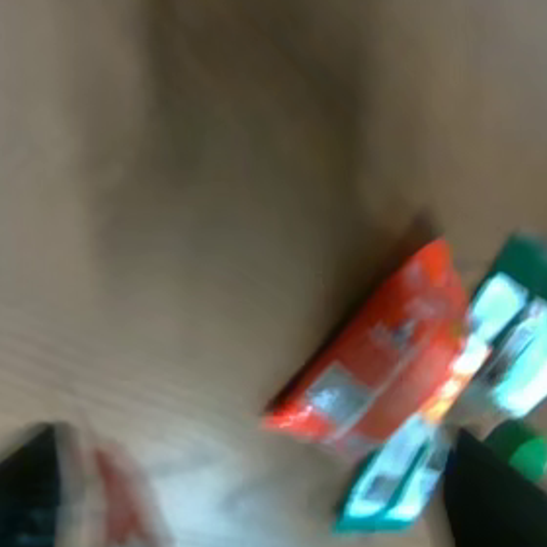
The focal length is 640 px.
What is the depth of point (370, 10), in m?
0.322
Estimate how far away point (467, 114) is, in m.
0.407
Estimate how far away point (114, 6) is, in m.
0.247
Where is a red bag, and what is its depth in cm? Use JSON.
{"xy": [383, 376], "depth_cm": 42.0}
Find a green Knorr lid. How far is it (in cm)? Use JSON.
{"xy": [518, 434], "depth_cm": 49.0}
